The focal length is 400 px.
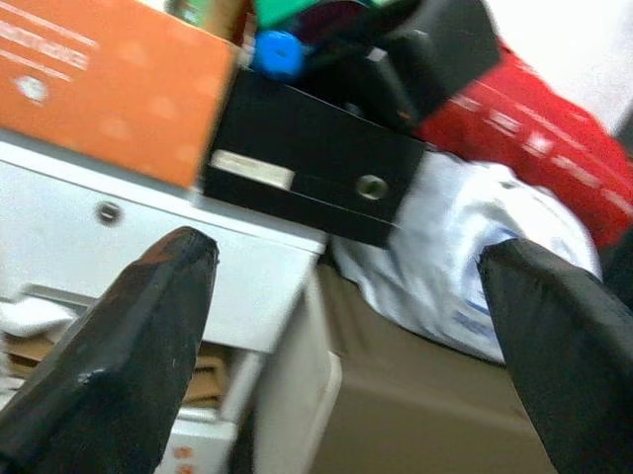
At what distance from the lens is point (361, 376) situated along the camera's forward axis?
31.7cm

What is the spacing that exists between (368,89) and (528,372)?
1.075 ft

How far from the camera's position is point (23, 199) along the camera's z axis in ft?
1.202

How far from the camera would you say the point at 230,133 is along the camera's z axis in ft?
1.198

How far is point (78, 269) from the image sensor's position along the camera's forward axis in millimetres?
405

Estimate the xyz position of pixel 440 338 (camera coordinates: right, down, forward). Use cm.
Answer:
(14.0, 12.2, 45.5)

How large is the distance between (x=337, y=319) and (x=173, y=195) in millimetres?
200

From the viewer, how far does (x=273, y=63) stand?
33.0cm

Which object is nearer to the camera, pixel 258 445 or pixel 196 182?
pixel 196 182

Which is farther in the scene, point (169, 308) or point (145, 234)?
point (145, 234)

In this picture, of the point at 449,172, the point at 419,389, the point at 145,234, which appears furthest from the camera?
the point at 449,172

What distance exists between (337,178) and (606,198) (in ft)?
1.292

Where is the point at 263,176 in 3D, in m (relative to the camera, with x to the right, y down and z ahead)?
(-0.051, -0.052, 0.388)

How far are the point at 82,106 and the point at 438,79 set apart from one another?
303 mm

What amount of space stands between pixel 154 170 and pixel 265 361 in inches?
11.51

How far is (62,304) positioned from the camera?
0.428 metres

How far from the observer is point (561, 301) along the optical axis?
0.070 meters

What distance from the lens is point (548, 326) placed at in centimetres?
7.3

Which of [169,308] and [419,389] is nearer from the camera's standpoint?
[169,308]

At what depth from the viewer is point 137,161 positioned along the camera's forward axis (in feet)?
1.188

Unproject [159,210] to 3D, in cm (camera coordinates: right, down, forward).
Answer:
(-15.4, -1.9, 39.5)

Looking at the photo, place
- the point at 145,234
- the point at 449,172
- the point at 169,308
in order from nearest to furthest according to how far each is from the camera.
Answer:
the point at 169,308 → the point at 145,234 → the point at 449,172
